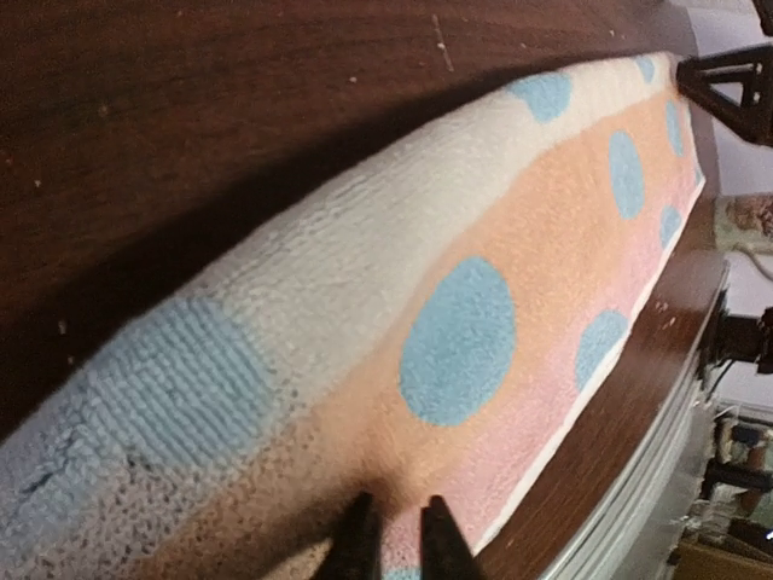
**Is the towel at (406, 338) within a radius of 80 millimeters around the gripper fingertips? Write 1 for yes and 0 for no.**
1

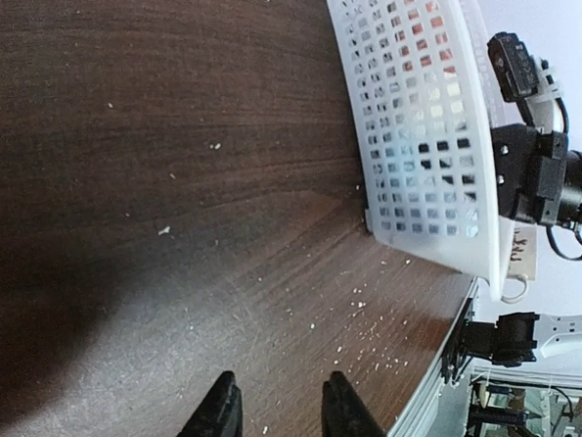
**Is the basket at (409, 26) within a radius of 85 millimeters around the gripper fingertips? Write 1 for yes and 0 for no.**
0

